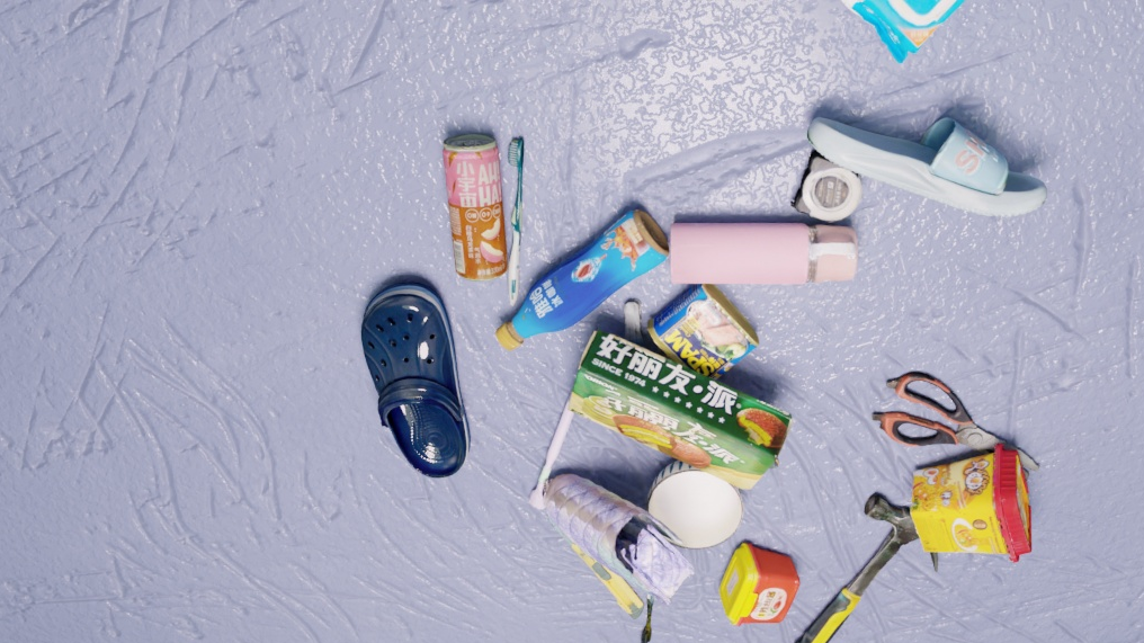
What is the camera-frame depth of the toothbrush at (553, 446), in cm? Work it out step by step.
Opposite edges: (572, 392), (535, 508)
Physical span across the line of sight ~ 14.9 cm
Span in pixels = sqrt((572 - 535)**2 + (508 - 392)**2) = 122 px
Focal length ~ 1030 px
Depth = focal length * physical span / span in pixels = 1030 * 14.9 / 122 = 125.8 cm
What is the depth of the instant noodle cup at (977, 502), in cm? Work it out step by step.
Opposite edges: (909, 508), (1030, 508)
Physical span across the line of sight ~ 14.3 cm
Span in pixels = 1030 - 909 = 121 px
Depth = focal length * physical span / span in pixels = 1030 * 14.3 / 121 = 121.7 cm
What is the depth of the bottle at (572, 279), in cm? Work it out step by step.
Opposite edges: (502, 347), (659, 226)
Physical span across the line of sight ~ 21.8 cm
Span in pixels = sqrt((659 - 502)**2 + (347 - 226)**2) = 198 px
Depth = focal length * physical span / span in pixels = 1030 * 21.8 / 198 = 113.4 cm
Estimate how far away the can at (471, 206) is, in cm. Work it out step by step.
Opposite edges: (468, 132), (483, 280)
Physical span across the line of sight ~ 15.8 cm
Span in pixels = sqrt((483 - 468)**2 + (280 - 132)**2) = 149 px
Depth = focal length * physical span / span in pixels = 1030 * 15.8 / 149 = 109.2 cm
